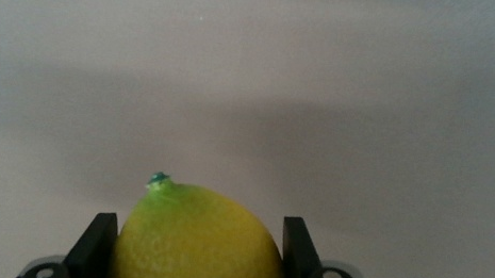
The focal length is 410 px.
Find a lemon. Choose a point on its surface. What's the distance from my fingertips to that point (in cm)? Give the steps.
Where the fingertips would meet: pixel (199, 245), depth ≈ 16.4 cm
Lemon: pixel (195, 271), depth ≈ 11.5 cm
Ahead = object depth - fingertip depth = 11.5 - 16.4 = -4.9 cm
Right of the fingertips ≈ 0.2 cm
Down from the fingertips ≈ -1.1 cm
Total distance = √(ahead² + right² + down²) = √((-4.9)² + 0.2² + (-1.1)²) = 5.0 cm
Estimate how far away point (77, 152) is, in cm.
25.9
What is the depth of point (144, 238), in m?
0.125
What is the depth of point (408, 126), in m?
0.240
